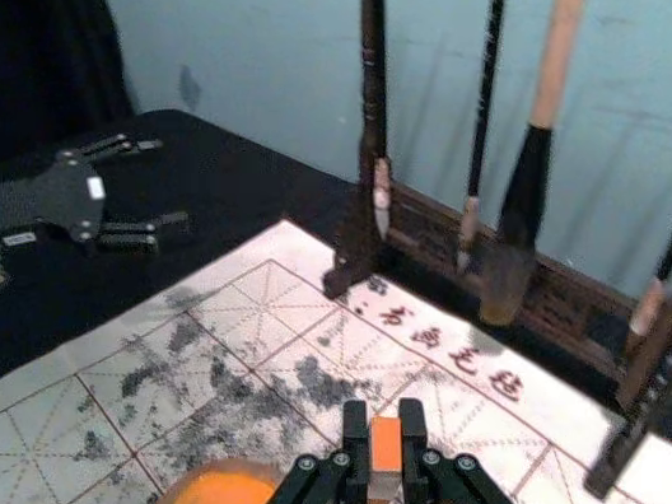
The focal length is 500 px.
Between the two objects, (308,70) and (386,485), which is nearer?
(386,485)

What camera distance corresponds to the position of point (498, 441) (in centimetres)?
32.5

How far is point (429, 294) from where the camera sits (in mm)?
441

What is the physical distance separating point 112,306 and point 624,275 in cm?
44.8

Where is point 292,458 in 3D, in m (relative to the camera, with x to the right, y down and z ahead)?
(-0.029, 0.137, 0.331)

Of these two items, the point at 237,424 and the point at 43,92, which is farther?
the point at 43,92

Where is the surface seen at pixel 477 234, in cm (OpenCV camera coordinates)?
(9.8, -1.2, 34.0)

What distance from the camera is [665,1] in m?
0.307

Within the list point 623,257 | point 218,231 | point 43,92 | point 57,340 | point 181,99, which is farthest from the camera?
point 43,92

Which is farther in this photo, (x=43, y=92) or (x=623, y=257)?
(x=43, y=92)

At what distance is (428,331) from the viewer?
0.407m

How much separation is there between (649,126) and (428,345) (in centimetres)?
22.8

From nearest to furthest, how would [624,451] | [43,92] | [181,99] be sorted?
[624,451] → [181,99] → [43,92]

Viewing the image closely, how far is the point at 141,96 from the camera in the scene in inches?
36.20

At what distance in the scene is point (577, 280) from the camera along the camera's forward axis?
0.960 ft

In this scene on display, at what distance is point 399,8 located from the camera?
0.452m

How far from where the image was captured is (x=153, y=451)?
0.342m

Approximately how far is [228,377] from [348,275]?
0.438 feet

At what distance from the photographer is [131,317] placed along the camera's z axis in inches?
17.68

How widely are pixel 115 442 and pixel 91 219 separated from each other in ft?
0.508

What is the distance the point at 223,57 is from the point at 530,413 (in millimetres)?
585

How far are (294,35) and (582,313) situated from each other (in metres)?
0.435

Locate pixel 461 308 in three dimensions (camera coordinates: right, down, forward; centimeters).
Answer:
(10.7, 4.8, 42.3)
